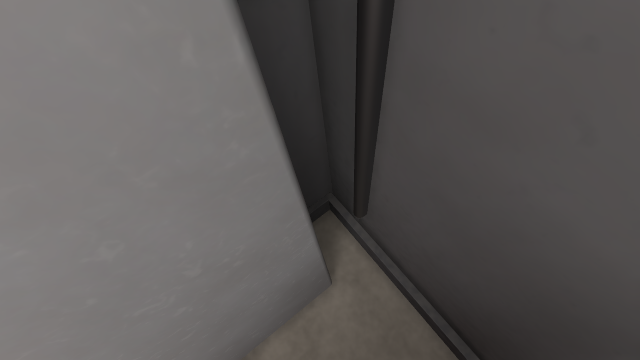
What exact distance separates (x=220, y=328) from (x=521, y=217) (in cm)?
83.0

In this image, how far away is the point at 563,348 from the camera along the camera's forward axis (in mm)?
728

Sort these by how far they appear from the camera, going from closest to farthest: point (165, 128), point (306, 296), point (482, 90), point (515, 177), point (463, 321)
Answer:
point (165, 128)
point (482, 90)
point (515, 177)
point (463, 321)
point (306, 296)

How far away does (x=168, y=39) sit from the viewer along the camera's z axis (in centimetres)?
24.1

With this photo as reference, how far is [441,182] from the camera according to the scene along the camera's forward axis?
73.8 centimetres

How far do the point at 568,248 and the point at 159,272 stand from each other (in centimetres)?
69.0

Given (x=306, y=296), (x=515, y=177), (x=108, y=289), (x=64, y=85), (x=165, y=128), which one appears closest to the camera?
(x=64, y=85)

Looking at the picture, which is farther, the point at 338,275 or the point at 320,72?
the point at 338,275

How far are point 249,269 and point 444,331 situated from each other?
1059 mm

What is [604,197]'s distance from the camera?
0.421m

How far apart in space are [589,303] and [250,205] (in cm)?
65.3

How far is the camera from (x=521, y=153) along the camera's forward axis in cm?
49.2

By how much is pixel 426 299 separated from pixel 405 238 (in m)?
0.420

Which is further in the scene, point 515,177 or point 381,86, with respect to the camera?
point 381,86

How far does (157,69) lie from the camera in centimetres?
25.3

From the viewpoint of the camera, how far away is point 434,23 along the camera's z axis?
0.482m

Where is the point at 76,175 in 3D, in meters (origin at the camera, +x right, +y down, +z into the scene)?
(-0.221, -0.004, 0.274)

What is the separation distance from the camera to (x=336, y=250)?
66.26 inches

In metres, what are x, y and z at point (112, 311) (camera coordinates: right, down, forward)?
(-0.321, 0.203, 0.467)

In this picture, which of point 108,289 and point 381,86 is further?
point 381,86

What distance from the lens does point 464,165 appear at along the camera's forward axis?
628 millimetres

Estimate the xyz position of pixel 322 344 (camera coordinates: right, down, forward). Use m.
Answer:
(0.012, 0.804, 1.476)

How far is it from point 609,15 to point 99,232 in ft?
1.919
